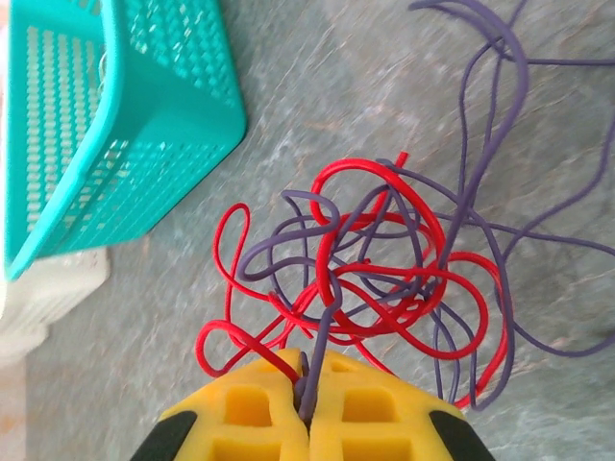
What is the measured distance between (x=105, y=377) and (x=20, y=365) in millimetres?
434

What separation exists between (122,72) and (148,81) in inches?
1.04

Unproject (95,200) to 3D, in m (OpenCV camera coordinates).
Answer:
(-0.144, -0.018, 0.249)

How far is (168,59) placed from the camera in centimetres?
21.2

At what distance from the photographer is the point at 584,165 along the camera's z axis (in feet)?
0.433

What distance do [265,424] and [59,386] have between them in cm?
62.2

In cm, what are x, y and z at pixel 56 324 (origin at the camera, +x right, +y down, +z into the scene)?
(-39.1, 14.8, 56.9)

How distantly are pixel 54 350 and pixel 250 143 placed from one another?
1.715ft

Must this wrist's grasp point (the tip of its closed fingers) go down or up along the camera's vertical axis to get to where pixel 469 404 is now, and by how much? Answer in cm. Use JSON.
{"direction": "down", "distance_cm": 3.7}

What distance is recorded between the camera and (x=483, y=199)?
155 mm

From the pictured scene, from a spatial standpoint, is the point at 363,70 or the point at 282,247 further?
the point at 282,247

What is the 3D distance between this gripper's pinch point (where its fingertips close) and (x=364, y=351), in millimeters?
92

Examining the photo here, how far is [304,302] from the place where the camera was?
113 millimetres

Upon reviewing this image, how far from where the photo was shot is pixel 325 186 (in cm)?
21.5

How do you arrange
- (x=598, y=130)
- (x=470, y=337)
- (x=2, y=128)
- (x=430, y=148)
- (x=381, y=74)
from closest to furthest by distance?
1. (x=598, y=130)
2. (x=470, y=337)
3. (x=430, y=148)
4. (x=381, y=74)
5. (x=2, y=128)

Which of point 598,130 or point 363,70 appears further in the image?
point 363,70

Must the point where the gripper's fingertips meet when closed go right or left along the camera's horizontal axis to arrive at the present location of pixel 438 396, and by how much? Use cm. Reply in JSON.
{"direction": "right", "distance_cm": 5.4}

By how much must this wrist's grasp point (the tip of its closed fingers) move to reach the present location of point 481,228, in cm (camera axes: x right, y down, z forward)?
(6.9, -3.5, 6.0)

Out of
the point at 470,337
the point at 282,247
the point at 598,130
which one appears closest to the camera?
the point at 598,130

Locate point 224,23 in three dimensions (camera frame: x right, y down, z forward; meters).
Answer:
(-0.071, -0.165, 0.302)

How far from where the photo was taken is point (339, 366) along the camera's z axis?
8.2cm

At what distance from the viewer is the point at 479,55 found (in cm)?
16.0

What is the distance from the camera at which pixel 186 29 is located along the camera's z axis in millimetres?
243

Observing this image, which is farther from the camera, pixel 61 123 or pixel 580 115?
pixel 61 123

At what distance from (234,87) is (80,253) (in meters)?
0.267

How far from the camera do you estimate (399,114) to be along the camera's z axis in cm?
18.6

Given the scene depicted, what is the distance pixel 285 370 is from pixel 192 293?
248mm
